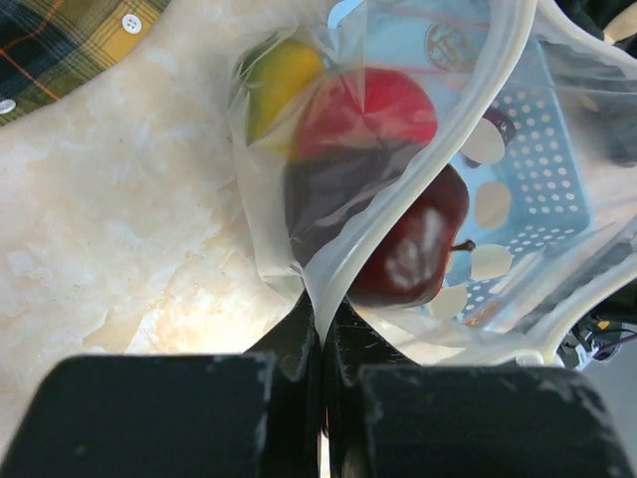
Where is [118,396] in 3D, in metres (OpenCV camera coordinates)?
(-0.017, 0.013, 0.033)

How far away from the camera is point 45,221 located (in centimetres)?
27.0

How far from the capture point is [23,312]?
26.7cm

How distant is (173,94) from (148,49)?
0.036 m

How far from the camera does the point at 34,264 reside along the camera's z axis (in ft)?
0.881

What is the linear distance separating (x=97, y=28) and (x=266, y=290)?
232 mm

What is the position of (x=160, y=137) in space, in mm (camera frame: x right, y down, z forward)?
(-126, -79, 300)

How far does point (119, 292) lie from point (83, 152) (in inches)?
4.14

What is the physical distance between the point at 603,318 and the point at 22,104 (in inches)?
26.65

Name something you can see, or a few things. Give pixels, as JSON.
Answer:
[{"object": "zip-top bag", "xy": [267, 234]}, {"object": "whitish zipper", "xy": [398, 213]}, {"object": "red fruit", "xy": [378, 105]}, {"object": "yellow fruit", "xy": [284, 81]}]

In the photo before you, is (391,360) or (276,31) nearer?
(391,360)

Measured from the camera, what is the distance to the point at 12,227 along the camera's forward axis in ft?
0.860

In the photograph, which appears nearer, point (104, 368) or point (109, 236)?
point (104, 368)

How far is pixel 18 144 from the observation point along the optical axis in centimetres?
26.1

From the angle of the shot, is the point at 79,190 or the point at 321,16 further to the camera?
the point at 321,16

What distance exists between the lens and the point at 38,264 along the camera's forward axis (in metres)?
0.269

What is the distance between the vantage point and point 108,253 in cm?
28.8

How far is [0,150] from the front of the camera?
0.845ft
